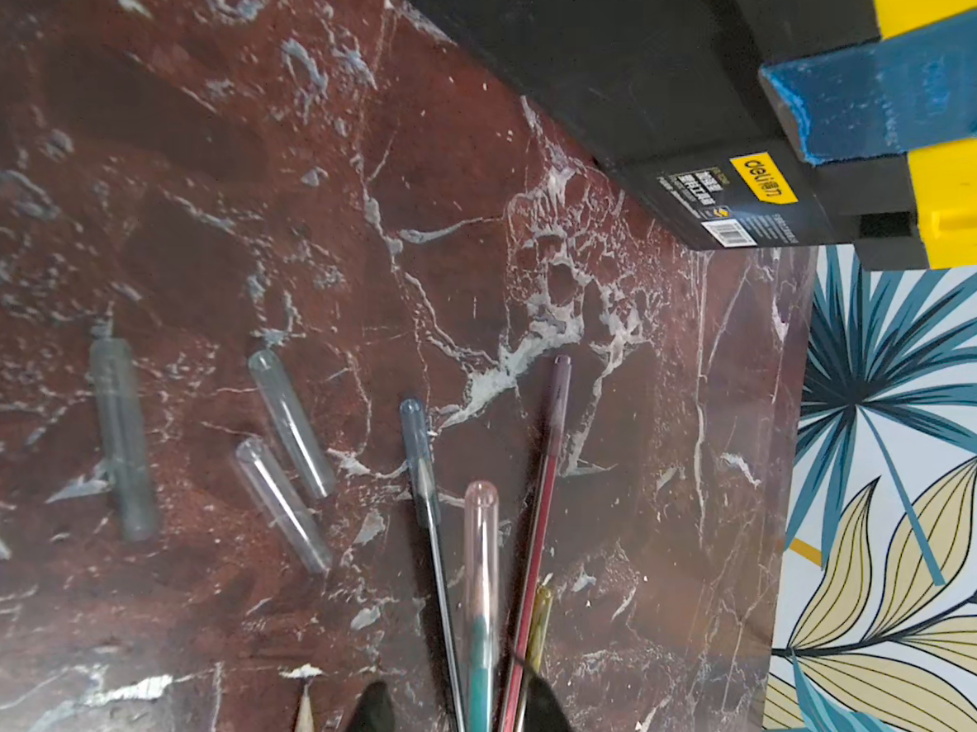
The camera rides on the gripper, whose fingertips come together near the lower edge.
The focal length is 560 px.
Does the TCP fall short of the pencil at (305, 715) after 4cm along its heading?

Yes.

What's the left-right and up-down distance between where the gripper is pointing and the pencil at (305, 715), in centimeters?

5.0cm to the left, then 8.8cm down.

